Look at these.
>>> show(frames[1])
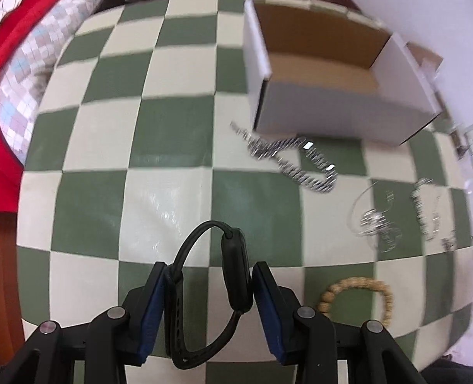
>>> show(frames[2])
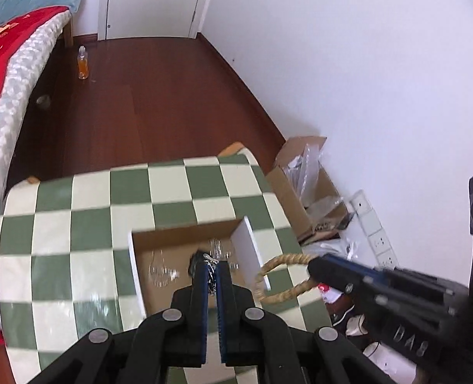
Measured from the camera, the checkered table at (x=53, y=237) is 299 mm away.
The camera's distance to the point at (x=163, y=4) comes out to 1505 mm.
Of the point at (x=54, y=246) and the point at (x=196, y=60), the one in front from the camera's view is the point at (x=54, y=246).
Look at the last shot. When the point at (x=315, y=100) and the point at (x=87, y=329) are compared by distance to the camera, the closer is the point at (x=87, y=329).
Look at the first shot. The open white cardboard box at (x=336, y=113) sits 179 mm from the camera.
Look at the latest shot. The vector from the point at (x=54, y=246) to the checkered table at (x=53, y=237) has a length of 18 mm.
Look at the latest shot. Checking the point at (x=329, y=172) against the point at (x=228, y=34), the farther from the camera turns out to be the point at (x=228, y=34).
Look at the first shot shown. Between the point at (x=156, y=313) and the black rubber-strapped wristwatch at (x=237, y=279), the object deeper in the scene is the black rubber-strapped wristwatch at (x=237, y=279).
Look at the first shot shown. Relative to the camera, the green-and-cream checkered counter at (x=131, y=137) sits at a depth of 199 mm.
